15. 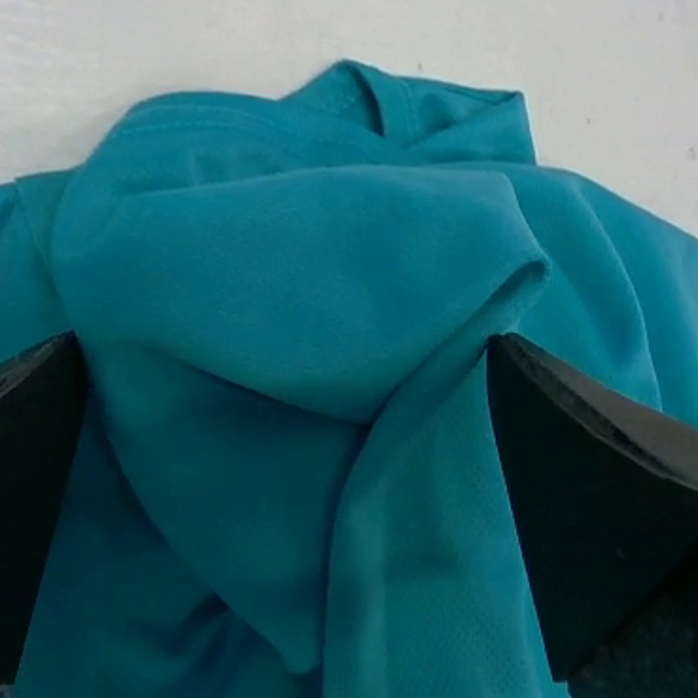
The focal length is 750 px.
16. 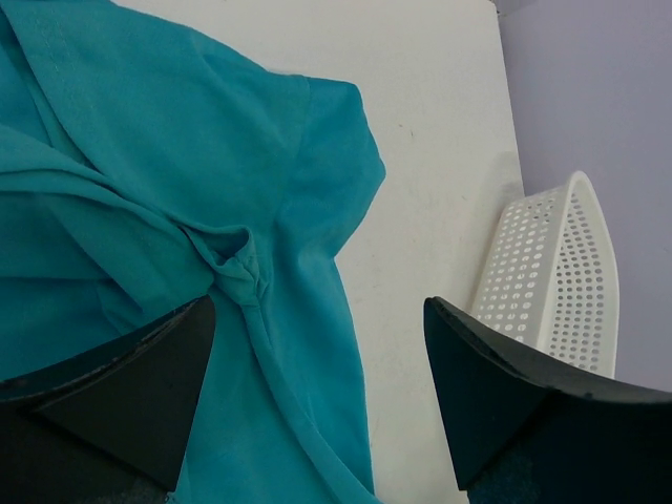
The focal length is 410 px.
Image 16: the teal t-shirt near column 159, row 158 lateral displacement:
left 7cm
